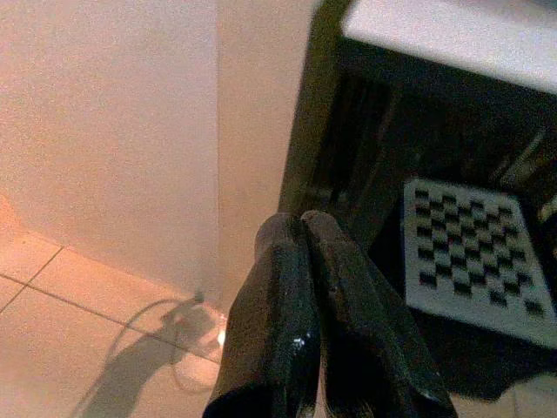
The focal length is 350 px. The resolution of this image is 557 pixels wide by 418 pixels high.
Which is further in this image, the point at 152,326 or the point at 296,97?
the point at 152,326

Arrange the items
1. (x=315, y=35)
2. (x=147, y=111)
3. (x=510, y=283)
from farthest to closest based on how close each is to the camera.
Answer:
1. (x=510, y=283)
2. (x=147, y=111)
3. (x=315, y=35)

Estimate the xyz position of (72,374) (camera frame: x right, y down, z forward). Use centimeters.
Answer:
(-43.9, 36.3, 74.1)

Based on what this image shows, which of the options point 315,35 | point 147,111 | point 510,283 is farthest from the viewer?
point 510,283

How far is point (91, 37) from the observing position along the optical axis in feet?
1.396

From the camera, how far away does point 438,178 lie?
0.901 metres

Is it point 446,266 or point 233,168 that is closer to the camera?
point 233,168

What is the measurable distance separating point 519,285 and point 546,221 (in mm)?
234

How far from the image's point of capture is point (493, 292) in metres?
0.696

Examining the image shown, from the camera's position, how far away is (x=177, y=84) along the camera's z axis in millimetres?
428

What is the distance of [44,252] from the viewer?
0.924 metres

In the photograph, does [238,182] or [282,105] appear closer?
[282,105]

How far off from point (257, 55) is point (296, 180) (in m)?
0.212

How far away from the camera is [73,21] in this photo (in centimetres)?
41.9

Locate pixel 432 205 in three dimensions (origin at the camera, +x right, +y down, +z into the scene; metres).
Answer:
(0.372, 0.004, 0.838)

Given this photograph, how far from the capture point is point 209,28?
14.28 inches

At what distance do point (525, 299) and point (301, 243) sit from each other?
2.637 feet

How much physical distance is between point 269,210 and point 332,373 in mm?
464

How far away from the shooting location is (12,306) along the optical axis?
824mm

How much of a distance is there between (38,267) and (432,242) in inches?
38.28

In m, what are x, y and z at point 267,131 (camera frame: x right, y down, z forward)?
(-0.013, -0.090, 0.426)

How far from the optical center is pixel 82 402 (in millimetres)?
709
